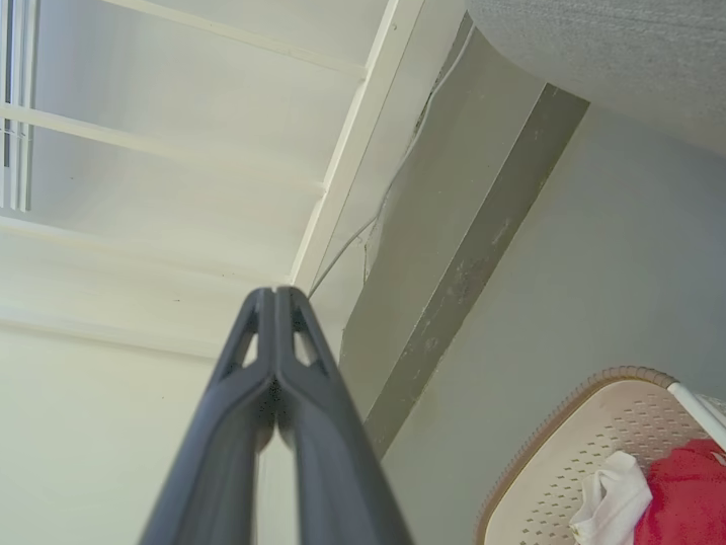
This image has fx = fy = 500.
Operator: Distance of the surface at [708, 389] from the lens?
Robot: 50 centimetres from the camera.
Operator: please estimate depth for the basket near [543, 508]
Robot: Around 51 centimetres.
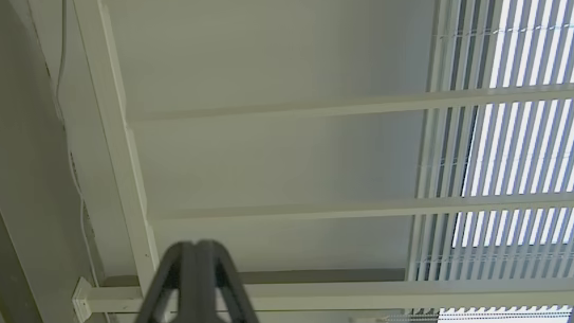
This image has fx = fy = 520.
Operator: Distance of the surface at [433, 85] from the lens?
Robot: 94 centimetres from the camera.
Operator: please estimate depth for the surface at [170, 148]
Robot: Around 106 centimetres.
